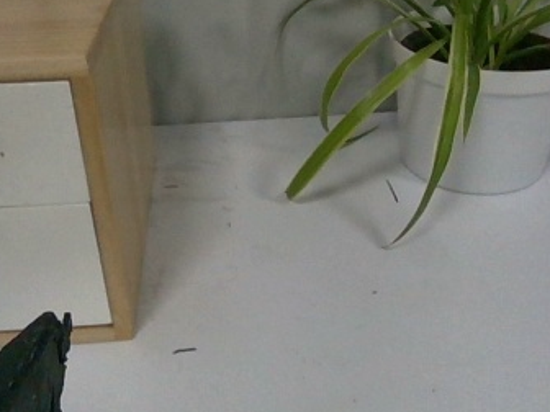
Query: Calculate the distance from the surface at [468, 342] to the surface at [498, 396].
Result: About 4.7 cm.
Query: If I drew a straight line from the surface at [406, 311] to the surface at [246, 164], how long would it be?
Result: About 25.0 cm, straight-line.
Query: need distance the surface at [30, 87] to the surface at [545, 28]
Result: Roughly 47.1 cm.
